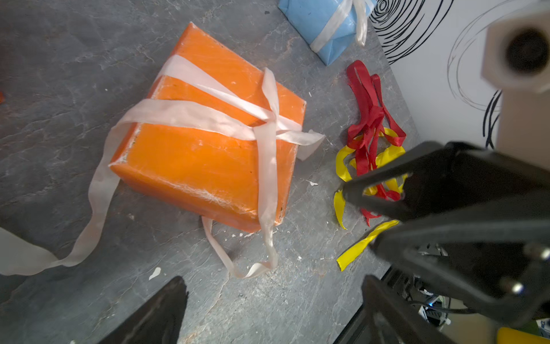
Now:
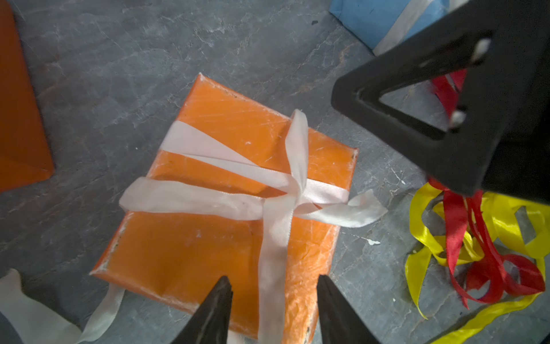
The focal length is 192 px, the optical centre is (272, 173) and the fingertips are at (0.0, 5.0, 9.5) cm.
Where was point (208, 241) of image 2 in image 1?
[208, 148]
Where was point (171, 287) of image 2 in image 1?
[183, 178]
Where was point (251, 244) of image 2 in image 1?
[240, 154]
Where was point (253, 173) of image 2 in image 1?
[241, 104]
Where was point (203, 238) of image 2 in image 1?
[204, 146]
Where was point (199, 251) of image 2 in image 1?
[202, 155]
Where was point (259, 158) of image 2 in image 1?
[242, 95]
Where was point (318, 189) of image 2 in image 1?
[284, 121]
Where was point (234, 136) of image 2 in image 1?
[223, 75]
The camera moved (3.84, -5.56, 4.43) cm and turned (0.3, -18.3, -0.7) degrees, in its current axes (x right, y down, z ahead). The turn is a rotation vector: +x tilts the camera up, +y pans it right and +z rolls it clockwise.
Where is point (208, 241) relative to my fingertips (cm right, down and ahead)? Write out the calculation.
In image 1: (208, 148)
Lens distortion: small
With the camera's turn undone = (208, 148) rotated by (-0.3, 18.3, 0.7) degrees = (272, 150)
Shift in y = 150 - 241 = -91 px
Pixels from centre = 150 - 173 = -23 px
Depth = (focal length × move down - pixels from centre × move ahead) / shift = (192 × (-5.56) - (-23) × 4.43) / (-91) = (-1067.52 - (-101.89)) / (-91) = -965.63 / (-91) = 10.6 cm
Right of the camera ≈ -3.6 cm
Down from the camera ≈ 3.5 cm
Offset = (right, down, depth) - fingertips = (-3.6, 3.5, 10.6) - (0.0, 5.0, 9.5) = (-3.6, -1.5, 1.1) cm
Would the fingertips close on that exact spot? no
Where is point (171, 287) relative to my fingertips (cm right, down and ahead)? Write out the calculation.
In image 1: (183, 178)
Lens distortion: small
With the camera's turn undone = (183, 178) rotated by (-0.3, 18.3, 0.7) degrees = (250, 178)
Shift in y = 178 - 287 = -109 px
Pixels from centre = 178 - 173 = 5 px
Depth = (focal length × move down - pixels from centre × move ahead) / shift = (192 × (-5.56) - 5 × 4.43) / (-109) = (-1067.52 - 22.15) / (-109) = -1089.67 / (-109) = 10.0 cm
Right of the camera ≈ -5.3 cm
Down from the camera ≈ 5.5 cm
Offset = (right, down, depth) - fingertips = (-5.3, 5.5, 10.0) - (0.0, 5.0, 9.5) = (-5.3, 0.5, 0.5) cm
Would the fingertips close on that exact spot? no
